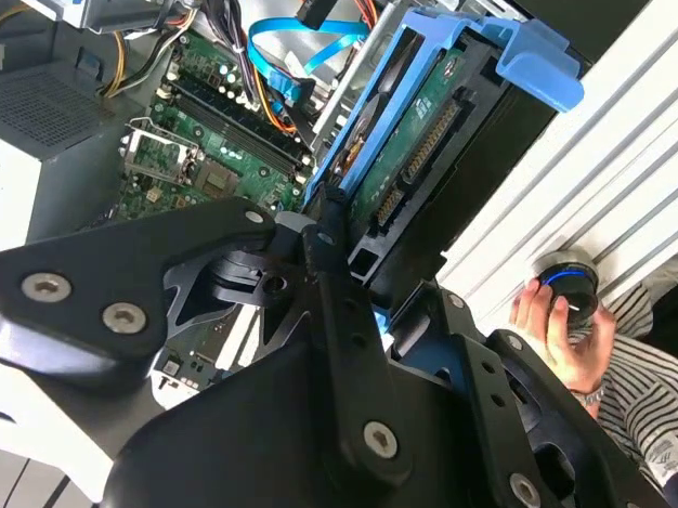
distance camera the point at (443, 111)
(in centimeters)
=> 11.3 centimeters
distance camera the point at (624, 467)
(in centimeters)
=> 8.7 centimeters
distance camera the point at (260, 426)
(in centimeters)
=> 6.4 centimeters
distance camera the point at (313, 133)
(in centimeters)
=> 34.9 centimeters
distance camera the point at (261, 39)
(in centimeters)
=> 38.9 centimeters
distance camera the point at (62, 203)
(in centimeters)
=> 37.0 centimeters
